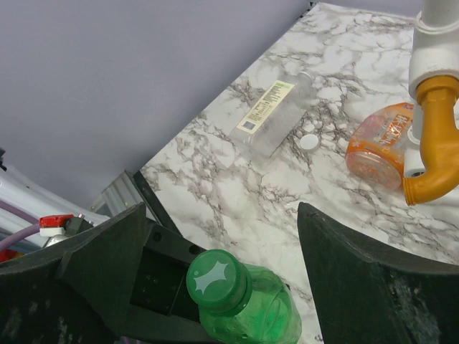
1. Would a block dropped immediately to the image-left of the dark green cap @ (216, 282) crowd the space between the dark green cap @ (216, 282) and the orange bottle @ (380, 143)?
no
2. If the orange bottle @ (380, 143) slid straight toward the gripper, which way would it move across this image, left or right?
left
